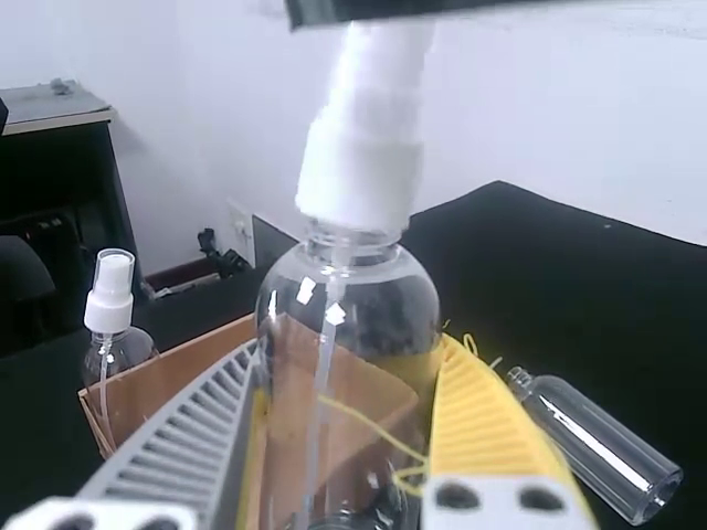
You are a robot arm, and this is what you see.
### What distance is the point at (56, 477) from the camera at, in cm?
~33.1cm

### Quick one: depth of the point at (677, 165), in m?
~0.539m

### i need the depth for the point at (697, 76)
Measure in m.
~0.502m

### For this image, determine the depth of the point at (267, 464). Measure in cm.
~11.1cm

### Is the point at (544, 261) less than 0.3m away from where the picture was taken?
no

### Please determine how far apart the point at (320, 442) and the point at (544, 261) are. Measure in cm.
~52.6cm

